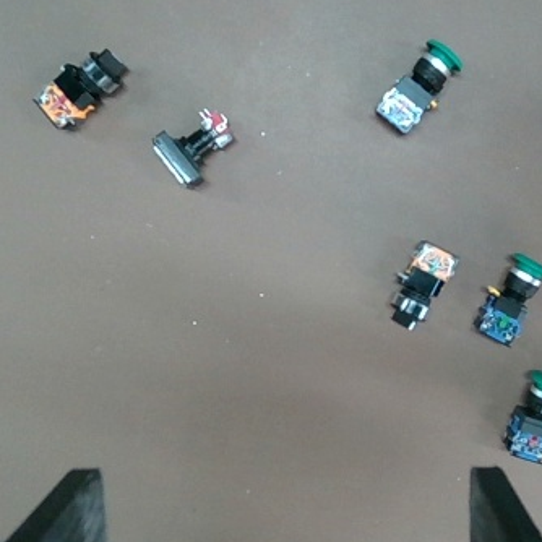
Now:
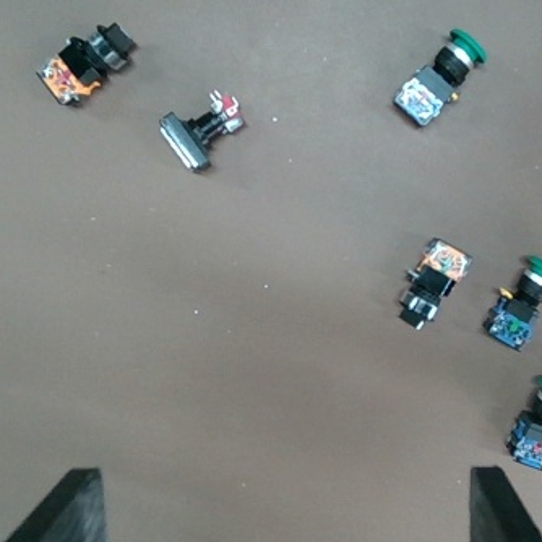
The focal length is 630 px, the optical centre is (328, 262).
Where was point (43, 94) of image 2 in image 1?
[40, 120]
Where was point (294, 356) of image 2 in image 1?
[291, 362]
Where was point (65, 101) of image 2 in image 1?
[62, 125]
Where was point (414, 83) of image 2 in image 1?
[394, 93]
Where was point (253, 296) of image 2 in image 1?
[250, 305]
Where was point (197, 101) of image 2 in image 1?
[187, 119]
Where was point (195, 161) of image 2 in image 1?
[188, 177]
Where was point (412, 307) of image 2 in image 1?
[404, 308]
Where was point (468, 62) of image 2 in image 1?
[445, 71]
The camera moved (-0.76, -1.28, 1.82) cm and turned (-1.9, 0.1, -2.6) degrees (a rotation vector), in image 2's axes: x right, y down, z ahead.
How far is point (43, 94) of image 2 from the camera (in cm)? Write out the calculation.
Same point in image 1: (40, 120)
Lens distortion: small
Without the rotation = (40, 120) rotated by (1.9, -0.1, 2.6) degrees = (44, 85)
Disparity in y = 85 - 94 = -9 px, too small to triangulate
Estimated depth ~ 53.4 cm
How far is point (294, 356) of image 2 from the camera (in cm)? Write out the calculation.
Same point in image 1: (291, 362)
Lens distortion: small
Without the rotation = (291, 362) rotated by (1.9, -0.1, 2.6) degrees = (286, 339)
Disparity in y = 339 - 356 = -17 px
Pixels from centre = 339 - 262 = 77 px
Depth = (focal length * move down - pixels from centre * move ahead) / disparity = (630 * (-1.28) - 77 * 1.82) / (-17) = (-806.4 - 140.14) / (-17) = -946.54 / (-17) = 55.7 cm
